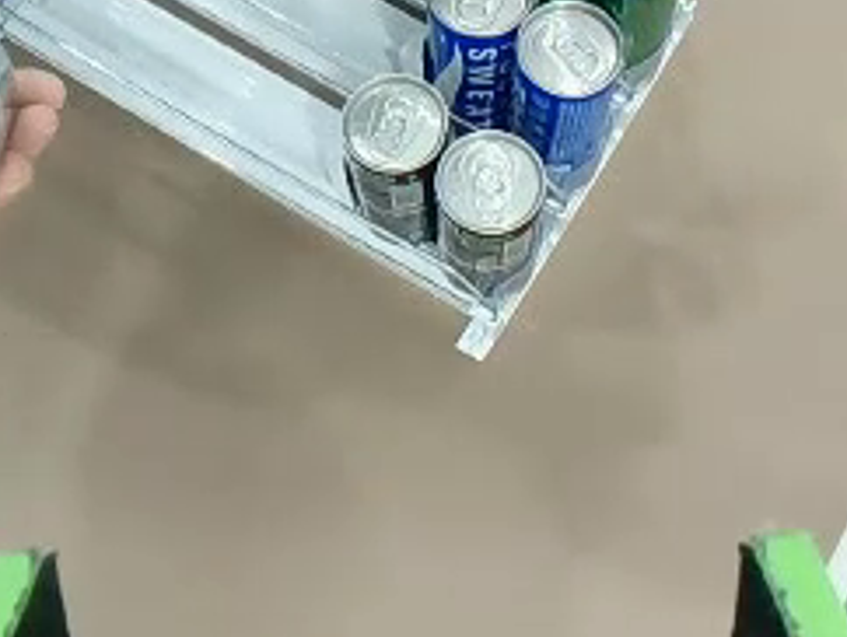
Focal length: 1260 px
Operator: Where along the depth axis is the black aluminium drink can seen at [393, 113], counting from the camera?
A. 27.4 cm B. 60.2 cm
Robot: B
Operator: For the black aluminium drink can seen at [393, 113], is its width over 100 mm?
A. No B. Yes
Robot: A
